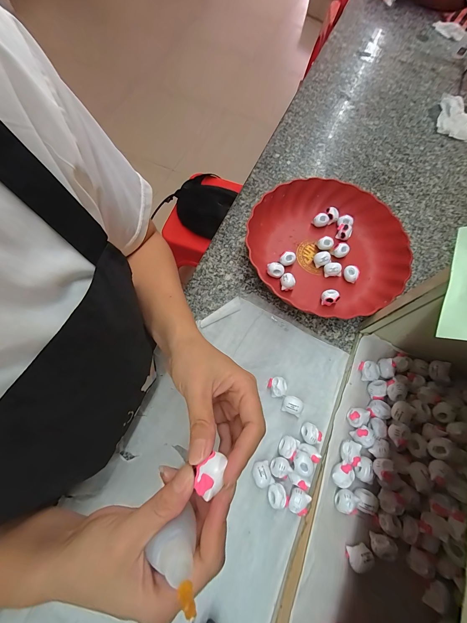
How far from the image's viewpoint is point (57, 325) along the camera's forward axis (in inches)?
7.21

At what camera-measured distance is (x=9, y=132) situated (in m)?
0.15

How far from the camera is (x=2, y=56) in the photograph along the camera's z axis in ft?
0.46

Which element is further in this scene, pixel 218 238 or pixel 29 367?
pixel 218 238

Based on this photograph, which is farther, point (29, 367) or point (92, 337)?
point (92, 337)

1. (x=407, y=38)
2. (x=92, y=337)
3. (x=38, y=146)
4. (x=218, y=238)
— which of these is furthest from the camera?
(x=407, y=38)

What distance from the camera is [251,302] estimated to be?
1.311 feet

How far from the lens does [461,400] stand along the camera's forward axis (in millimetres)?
319

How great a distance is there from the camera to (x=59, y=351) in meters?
0.19

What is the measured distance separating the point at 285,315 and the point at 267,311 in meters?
0.03

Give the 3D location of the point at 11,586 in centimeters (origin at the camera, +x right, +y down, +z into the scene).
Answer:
(-14.7, 18.1, 17.4)

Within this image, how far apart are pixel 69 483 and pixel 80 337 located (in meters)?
0.15

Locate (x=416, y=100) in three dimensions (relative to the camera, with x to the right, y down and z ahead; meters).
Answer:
(0.439, -0.504, 0.630)

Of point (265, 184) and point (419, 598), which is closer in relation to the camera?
point (419, 598)

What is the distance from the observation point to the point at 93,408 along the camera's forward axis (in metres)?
0.23

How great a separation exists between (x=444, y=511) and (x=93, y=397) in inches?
14.36

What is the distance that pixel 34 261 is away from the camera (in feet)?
0.56

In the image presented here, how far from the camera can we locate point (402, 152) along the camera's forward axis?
55.5 centimetres

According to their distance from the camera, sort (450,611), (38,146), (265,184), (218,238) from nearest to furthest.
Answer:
(38,146) → (450,611) → (218,238) → (265,184)

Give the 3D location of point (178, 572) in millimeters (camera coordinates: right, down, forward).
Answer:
(-28, 131, 132)

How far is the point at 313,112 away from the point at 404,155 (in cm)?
21.9

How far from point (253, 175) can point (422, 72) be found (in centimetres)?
59.1

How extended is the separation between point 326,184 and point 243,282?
22.4cm
